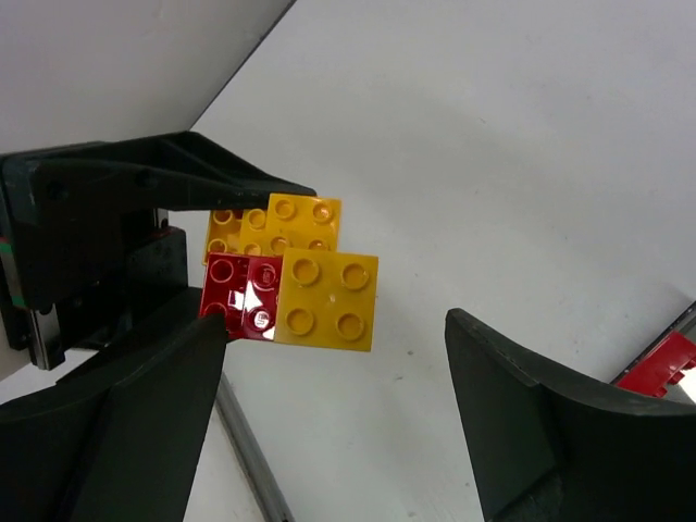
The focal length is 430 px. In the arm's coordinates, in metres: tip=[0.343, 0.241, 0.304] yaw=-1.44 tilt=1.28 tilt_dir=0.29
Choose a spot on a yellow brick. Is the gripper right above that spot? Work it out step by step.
Yellow brick: pixel (327, 298)
Spot straight below the gripper: (335, 319)
Gap right in the picture ≈ 0.000 m
Gap up in the picture ≈ 0.007 m
Picture right, in the arm's axes = (cos(yaw), sin(yaw)) = (cos(-1.44), sin(-1.44)) = (0.130, -0.991)
Picture up, in the arm's axes = (-sin(yaw), cos(yaw)) = (0.991, 0.130)
Move = gap right · picture right + gap up · picture up = 0.000 · (0.130, -0.991) + 0.007 · (0.991, 0.130) = (0.007, 0.001) m
Target = tip + move = (0.343, 0.241) + (0.007, 0.001) = (0.350, 0.242) m
Length of the move = √(0.007² + 0.001²) = 0.007 m
Lined up (within 0.02 m)? 0.007 < 0.02, so yes
